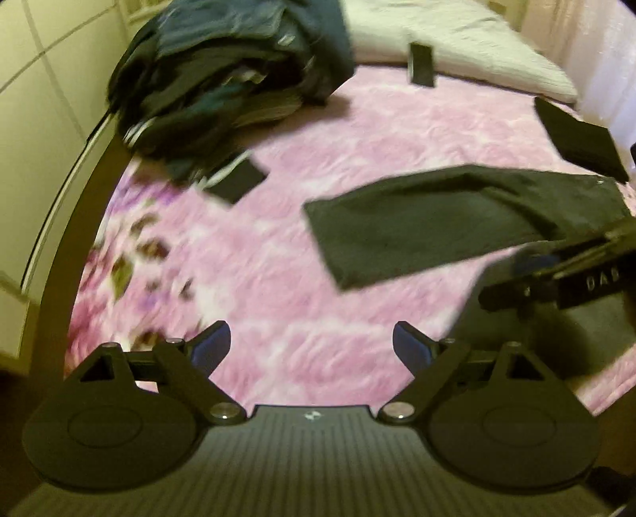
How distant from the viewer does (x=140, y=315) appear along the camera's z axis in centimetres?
34.2

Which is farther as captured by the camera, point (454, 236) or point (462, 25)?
point (462, 25)

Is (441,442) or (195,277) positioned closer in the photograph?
(441,442)

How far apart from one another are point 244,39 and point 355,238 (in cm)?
35.2

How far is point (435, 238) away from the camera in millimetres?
400

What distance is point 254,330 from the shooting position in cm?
33.7

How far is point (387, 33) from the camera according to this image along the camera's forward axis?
0.633 meters

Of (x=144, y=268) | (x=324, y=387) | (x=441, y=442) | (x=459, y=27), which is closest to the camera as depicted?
(x=441, y=442)

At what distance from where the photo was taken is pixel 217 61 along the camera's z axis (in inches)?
14.13

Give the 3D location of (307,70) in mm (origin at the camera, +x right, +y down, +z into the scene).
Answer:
(-16, -334, 446)

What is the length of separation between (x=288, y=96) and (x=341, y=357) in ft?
1.459

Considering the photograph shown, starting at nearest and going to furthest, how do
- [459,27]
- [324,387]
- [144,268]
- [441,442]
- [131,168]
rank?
1. [441,442]
2. [324,387]
3. [144,268]
4. [131,168]
5. [459,27]

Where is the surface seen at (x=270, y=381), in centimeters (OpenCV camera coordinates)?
(-5.1, 13.3, 30.6)

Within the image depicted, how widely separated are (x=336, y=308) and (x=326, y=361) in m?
0.065

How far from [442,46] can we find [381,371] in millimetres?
883

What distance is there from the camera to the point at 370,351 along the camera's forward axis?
322 millimetres

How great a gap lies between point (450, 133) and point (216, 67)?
470 millimetres

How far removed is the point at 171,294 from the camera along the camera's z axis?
0.359 m

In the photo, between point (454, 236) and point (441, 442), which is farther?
point (454, 236)

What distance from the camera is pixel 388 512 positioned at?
35 mm

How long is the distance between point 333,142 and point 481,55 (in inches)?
25.95

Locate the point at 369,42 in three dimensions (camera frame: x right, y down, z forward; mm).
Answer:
(144, -600, 647)

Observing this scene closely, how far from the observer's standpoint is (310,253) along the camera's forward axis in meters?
0.388
